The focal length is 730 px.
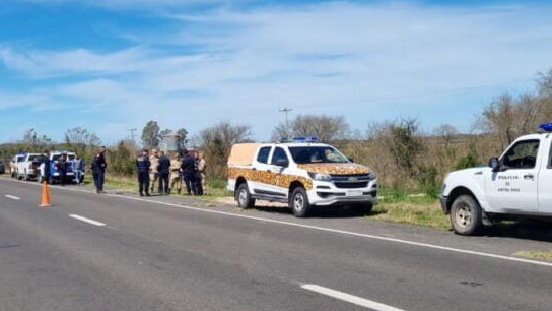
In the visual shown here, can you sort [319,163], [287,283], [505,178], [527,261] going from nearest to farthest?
[287,283], [527,261], [505,178], [319,163]

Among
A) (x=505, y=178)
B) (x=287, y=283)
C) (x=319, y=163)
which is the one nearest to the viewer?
(x=287, y=283)

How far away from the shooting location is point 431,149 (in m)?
29.1

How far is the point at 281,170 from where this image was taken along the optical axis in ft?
62.1

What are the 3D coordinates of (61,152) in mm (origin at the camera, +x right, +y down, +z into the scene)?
(-12467, -155, 41242)

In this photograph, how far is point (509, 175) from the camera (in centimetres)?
1312

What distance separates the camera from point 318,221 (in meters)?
17.1

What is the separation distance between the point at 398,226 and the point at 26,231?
799cm

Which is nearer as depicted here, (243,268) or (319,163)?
(243,268)

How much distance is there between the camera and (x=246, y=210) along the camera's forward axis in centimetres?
2028

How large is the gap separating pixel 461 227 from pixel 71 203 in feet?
44.6

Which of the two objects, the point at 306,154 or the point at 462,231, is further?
the point at 306,154

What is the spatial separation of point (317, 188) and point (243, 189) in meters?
3.72

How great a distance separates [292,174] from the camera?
60.2ft

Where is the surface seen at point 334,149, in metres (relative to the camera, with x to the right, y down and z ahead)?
(1.52, -0.14, 19.60)

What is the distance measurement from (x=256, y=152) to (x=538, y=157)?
9161 millimetres

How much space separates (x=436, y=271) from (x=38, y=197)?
20.4m

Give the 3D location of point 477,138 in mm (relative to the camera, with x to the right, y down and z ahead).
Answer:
(7704, -631, 29252)

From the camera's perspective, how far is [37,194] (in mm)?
29005

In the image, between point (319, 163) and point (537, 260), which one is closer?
point (537, 260)

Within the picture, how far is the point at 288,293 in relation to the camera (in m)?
8.28

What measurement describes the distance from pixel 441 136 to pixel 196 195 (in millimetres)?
10064

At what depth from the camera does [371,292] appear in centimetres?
834
